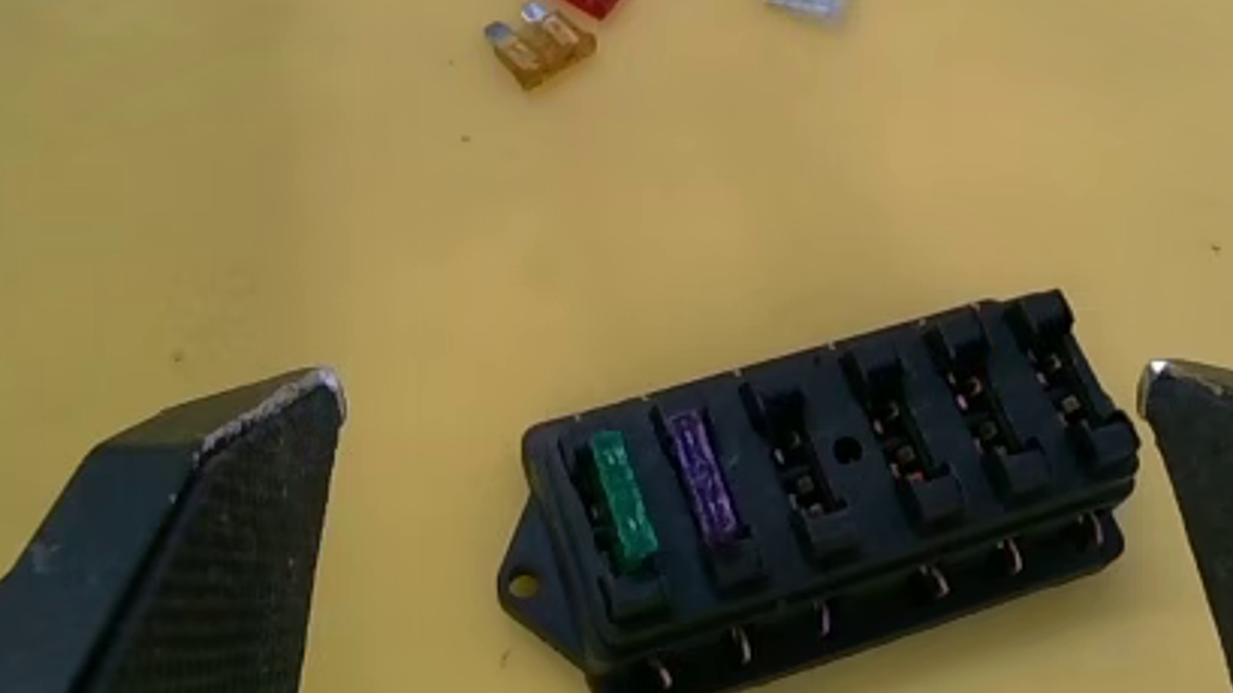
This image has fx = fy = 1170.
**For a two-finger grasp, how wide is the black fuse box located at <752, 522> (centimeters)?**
About 4.7 cm, judging by the image.

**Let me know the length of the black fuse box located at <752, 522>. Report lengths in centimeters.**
About 10.2 cm.

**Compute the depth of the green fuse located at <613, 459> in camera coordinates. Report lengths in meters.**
Looks like 0.173 m.

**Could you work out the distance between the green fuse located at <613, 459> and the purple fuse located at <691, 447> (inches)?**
About 0.5 in apart.

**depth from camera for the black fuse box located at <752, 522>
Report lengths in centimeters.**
Approximately 17.4 cm.

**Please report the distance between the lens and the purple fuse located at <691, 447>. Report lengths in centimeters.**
The depth is 17.5 cm.

